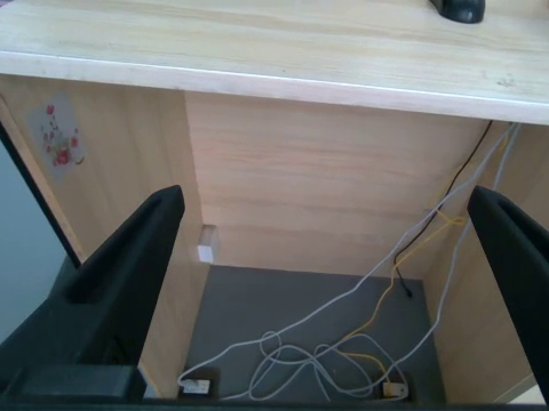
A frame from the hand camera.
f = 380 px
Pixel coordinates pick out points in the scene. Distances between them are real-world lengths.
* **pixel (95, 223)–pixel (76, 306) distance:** 479 mm
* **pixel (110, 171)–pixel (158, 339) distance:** 432 mm
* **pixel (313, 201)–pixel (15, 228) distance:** 894 mm
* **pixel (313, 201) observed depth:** 1062 mm
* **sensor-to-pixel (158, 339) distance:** 830 mm
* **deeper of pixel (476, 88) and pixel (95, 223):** pixel (95, 223)
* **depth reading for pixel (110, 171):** 557 mm
